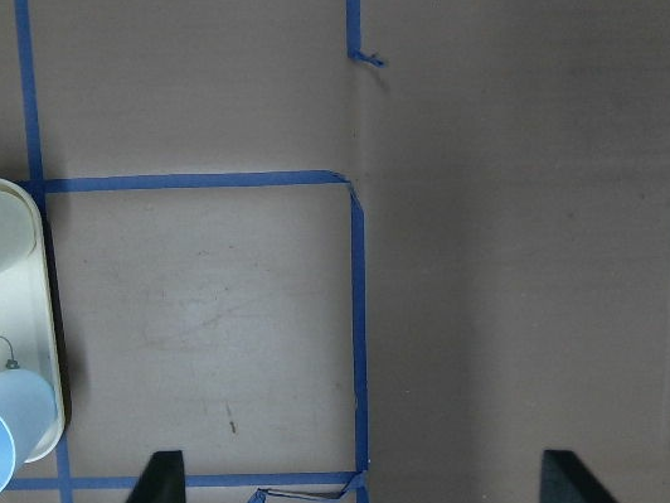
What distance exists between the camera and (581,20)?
1.376ft

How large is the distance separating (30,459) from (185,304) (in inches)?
7.01

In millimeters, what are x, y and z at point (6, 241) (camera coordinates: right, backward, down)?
(-218, -384, -7)

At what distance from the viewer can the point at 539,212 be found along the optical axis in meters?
0.437

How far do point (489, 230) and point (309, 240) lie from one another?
5.31 inches

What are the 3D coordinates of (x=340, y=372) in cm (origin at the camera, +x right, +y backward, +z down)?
(0.4, -45.4, 9.4)

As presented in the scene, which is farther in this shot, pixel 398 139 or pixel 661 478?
pixel 661 478

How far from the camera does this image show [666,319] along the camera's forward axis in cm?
44.9

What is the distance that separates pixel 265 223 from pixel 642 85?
29.2 centimetres

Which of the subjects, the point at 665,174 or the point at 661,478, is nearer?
the point at 665,174

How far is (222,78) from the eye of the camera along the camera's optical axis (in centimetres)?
42.3

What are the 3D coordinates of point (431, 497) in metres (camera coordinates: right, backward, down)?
(0.077, -0.468, 0.196)

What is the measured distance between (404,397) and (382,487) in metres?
0.076

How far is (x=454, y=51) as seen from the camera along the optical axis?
1.383 ft

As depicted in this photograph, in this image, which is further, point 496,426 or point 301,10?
point 496,426

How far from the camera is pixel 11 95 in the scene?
425mm

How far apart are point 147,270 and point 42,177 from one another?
10.5cm

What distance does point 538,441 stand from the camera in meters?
0.462

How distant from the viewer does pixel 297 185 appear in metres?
0.434

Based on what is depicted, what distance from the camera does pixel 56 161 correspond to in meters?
0.432

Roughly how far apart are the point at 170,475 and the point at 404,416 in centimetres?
34.9
